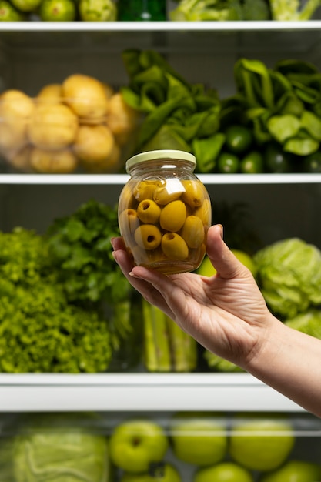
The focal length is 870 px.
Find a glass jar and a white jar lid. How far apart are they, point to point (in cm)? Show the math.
Glass jar: at (165, 211), depth ≈ 72.4 cm
White jar lid: at (160, 156), depth ≈ 74.3 cm
Offset in the image plane ≈ 4.8 cm
Depth offset = 74.3 - 72.4 = 1.9 cm
Straight-line distance = sqrt(offset in the image plane^2 + depth offset^2) = sqrt(4.8^2 + 1.9^2) = 5.2 cm
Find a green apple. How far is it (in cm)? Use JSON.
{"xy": [261, 440], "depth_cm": 109.0}
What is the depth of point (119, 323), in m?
1.123
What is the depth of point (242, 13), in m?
1.138
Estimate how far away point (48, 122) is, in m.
1.087
